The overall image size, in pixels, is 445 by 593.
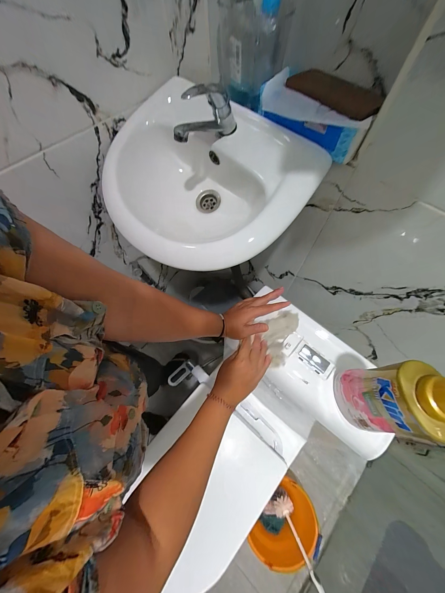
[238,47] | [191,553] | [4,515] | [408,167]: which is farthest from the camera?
[191,553]

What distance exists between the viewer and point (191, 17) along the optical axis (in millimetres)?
381

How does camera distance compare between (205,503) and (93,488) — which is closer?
(93,488)

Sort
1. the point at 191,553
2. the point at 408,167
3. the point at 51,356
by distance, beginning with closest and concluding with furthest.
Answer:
the point at 51,356 → the point at 408,167 → the point at 191,553

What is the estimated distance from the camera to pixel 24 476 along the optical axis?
0.532ft

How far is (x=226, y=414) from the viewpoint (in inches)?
15.32

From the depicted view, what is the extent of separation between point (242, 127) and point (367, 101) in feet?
0.68

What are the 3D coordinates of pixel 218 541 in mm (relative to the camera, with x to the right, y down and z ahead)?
(-11, 636, 572)

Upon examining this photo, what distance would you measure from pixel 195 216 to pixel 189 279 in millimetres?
587

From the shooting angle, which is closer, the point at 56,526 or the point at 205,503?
the point at 56,526

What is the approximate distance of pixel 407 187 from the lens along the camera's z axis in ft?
1.15

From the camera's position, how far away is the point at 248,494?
2.030 ft

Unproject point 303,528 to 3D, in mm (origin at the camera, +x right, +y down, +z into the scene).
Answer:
(293, 841, 801)

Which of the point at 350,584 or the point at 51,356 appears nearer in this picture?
the point at 51,356

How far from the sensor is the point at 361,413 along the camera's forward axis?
353 mm

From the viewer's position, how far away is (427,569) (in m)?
0.84

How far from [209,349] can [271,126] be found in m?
0.99

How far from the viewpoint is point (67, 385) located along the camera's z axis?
227 mm

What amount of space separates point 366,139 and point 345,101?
0.296 feet

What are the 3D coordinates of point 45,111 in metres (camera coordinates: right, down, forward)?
(-0.308, -0.322, 0.384)

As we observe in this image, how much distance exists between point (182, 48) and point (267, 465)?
1.02m

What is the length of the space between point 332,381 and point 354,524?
3.082 ft

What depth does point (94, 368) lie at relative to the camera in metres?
0.26
